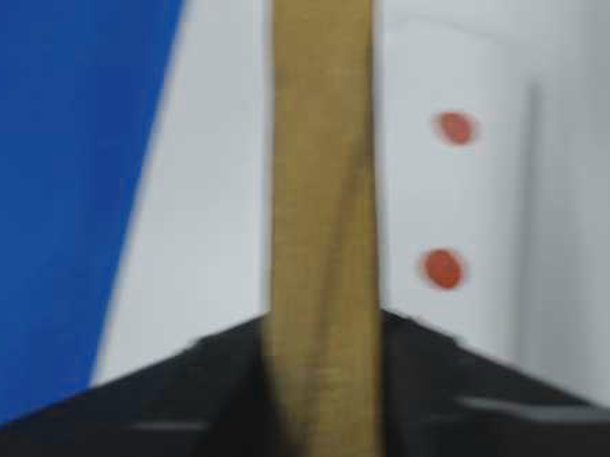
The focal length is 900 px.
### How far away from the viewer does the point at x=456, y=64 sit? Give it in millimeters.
385

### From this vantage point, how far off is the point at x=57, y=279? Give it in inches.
12.9

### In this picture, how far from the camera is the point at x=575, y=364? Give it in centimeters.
35.1

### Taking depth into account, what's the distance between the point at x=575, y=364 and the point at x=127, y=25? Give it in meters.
0.228

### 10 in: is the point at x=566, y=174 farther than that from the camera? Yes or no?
Yes.

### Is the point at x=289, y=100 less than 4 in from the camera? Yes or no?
No.

